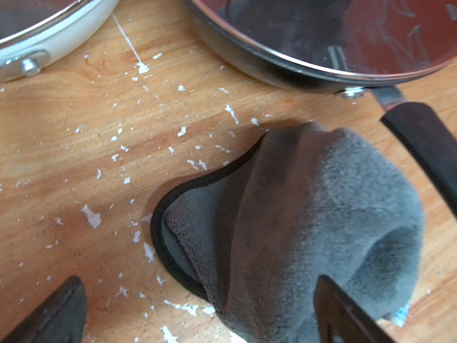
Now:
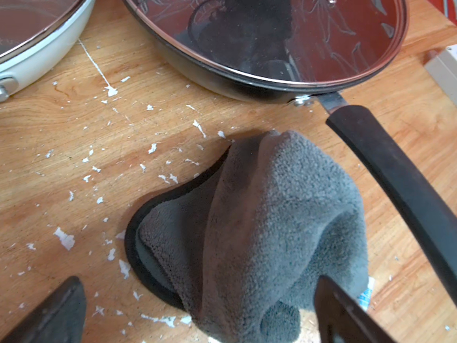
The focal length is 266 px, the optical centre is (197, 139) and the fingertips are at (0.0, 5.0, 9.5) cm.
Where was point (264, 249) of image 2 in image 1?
[307, 257]
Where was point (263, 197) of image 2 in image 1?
[308, 201]
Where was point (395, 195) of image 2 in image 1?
out of view
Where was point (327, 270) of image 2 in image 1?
[368, 282]
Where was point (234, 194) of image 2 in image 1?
[268, 189]
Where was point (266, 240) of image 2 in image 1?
[309, 249]
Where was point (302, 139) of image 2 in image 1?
[361, 141]
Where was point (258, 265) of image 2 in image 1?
[299, 274]
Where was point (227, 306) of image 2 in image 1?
[259, 310]
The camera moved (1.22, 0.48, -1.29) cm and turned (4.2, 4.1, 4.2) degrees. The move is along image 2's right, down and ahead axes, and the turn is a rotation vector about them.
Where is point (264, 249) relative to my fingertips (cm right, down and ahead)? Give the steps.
Same point in image 1: (307, 257)
Lens distortion: small
With the camera's turn undone = (307, 257) rotated by (-4.2, -4.1, -4.2) degrees = (298, 270)
Disparity in x = 298 − 264 = 34 px
Pixels from centre = 298 − 197 = 101 px
Depth = (focal length × move right − pixels from centre × move ahead) / disparity = (266 × 1.22 − 101 × (-1.29)) / 34 = (324.52 − (-130.29)) / 34 = 454.81 / 34 = 13.4 cm
Right of the camera ≈ 3.4 cm
Down from the camera ≈ 5.2 cm
Offset = (right, down, depth) − fingertips = (3.4, 5.2, 13.4) − (0.0, 5.0, 9.5) = (3.4, 0.2, 3.9) cm
Is that point where the fingertips would close? no
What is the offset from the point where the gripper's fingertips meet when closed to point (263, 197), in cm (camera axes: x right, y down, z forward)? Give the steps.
Same point in image 1: (308, 201)
Lens distortion: small
With the camera's turn undone = (308, 201) rotated by (-4.2, -4.1, -4.2) degrees = (293, 212)
Disparity in x = 293 − 263 = 30 px
Pixels from centre = 293 − 197 = 96 px
Depth = (focal length × move right − pixels from centre × move ahead) / disparity = (266 × 1.22 − 96 × (-1.29)) / 30 = (324.52 − (-123.84)) / 30 = 448.36 / 30 = 14.9 cm
Right of the camera ≈ 3.7 cm
Down from the camera ≈ 3.1 cm
Offset = (right, down, depth) − fingertips = (3.7, 3.1, 14.9) − (0.0, 5.0, 9.5) = (3.7, -1.9, 5.4) cm
Is that point where the fingertips would close? no
